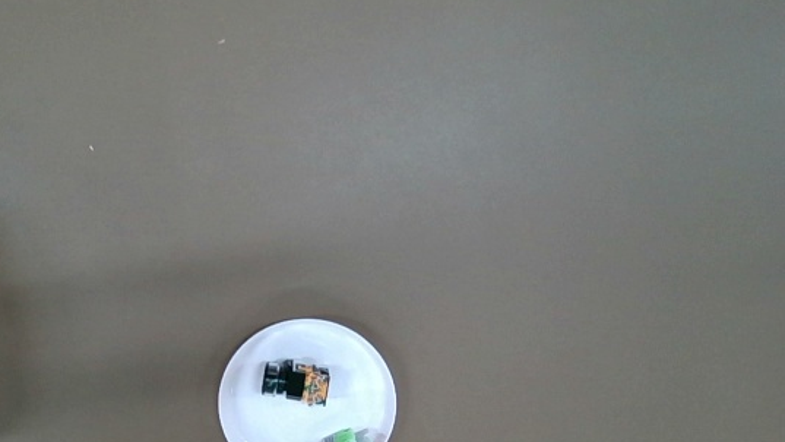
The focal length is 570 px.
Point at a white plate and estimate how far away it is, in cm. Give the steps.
Pixel: (266, 428)
Edge pixels: (220, 403), (395, 403)
Size in pixels = 395 - 220 = 175 px
True size: about 18.2 cm
Depth = focal length * true size / size in pixels = 570 * 18.2 / 175 = 59.3 cm
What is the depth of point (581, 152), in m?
0.561
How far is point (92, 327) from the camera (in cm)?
58.8
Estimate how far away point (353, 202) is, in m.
0.569
